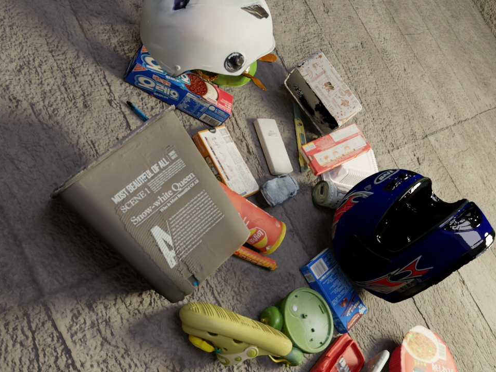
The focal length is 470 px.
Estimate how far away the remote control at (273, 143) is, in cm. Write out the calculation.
Edges: (263, 118), (283, 174)
True size parallel to the image plane ≈ 13.2 cm
Apparent size = √((283 - 263)² + (174 - 118)²) = 59 px
Depth = focal length · true size / apparent size = 470 · 13.2 / 59 = 105.2 cm
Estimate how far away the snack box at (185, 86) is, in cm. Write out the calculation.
Edges: (130, 61), (230, 114)
True size parallel to the image plane ≈ 22.0 cm
Apparent size = √((230 - 130)² + (114 - 61)²) = 113 px
Depth = focal length · true size / apparent size = 470 · 22.0 / 113 = 91.5 cm
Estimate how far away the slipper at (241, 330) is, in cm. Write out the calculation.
Edges: (179, 310), (288, 353)
True size parallel to the image plane ≈ 18.5 cm
Apparent size = √((288 - 179)² + (353 - 310)²) = 117 px
Depth = focal length · true size / apparent size = 470 · 18.5 / 117 = 74.3 cm
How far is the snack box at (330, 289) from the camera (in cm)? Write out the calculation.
Edges: (313, 258), (355, 324)
True size parallel to the image plane ≈ 16.2 cm
Apparent size = √((355 - 313)² + (324 - 258)²) = 78 px
Depth = focal length · true size / apparent size = 470 · 16.2 / 78 = 97.6 cm
